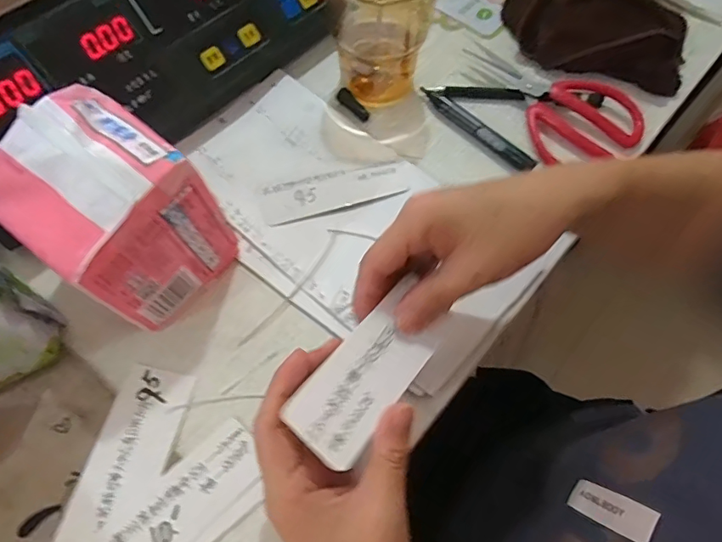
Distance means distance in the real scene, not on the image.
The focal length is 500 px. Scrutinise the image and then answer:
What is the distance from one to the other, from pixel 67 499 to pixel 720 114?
906 mm

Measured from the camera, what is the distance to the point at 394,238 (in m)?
0.26

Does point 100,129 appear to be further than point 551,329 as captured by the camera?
No

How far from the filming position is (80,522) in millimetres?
284

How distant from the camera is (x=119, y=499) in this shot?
29.0cm

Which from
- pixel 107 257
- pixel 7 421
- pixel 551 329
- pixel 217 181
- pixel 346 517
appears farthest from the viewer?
pixel 551 329

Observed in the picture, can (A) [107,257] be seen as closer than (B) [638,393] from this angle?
Yes

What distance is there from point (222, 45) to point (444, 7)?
0.23 metres

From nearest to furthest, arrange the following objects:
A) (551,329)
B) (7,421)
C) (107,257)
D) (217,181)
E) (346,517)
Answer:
(346,517) → (107,257) → (7,421) → (217,181) → (551,329)

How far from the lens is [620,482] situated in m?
0.27

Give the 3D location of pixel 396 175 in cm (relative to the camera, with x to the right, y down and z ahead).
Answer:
(2.8, -7.5, 39.5)

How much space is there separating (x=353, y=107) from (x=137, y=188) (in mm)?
223

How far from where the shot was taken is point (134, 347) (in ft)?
1.10

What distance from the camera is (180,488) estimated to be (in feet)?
0.96

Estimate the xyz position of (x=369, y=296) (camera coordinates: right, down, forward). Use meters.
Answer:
(0.004, 0.013, 0.269)

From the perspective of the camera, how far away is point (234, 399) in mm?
321

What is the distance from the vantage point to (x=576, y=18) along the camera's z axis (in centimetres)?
42.9

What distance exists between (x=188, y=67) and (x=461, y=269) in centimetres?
27.2

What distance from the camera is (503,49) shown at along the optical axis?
18.79 inches

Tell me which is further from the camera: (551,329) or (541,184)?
(551,329)

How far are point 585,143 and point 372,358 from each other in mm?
276

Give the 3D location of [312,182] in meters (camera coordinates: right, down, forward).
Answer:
(-0.038, -0.069, 0.393)

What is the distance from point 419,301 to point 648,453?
143 mm
